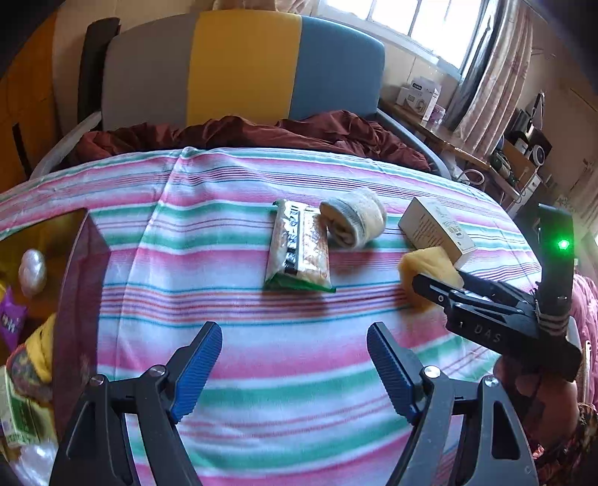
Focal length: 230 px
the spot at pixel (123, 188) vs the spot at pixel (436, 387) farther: the spot at pixel (123, 188)
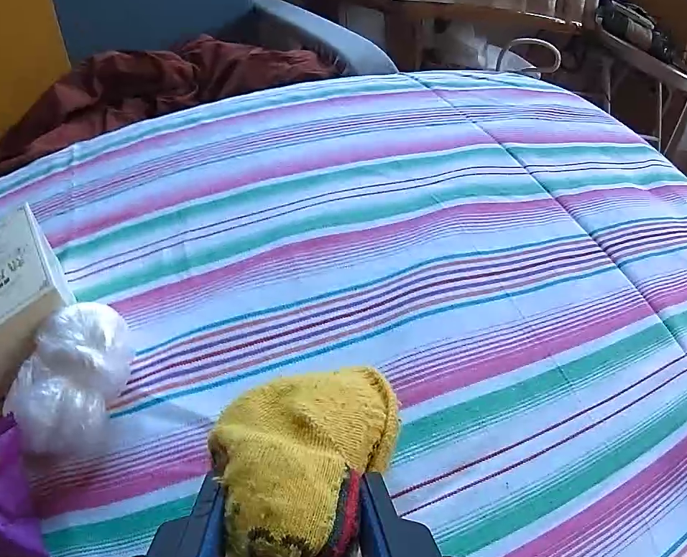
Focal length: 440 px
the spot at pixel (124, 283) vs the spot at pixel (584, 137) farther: the spot at pixel (584, 137)
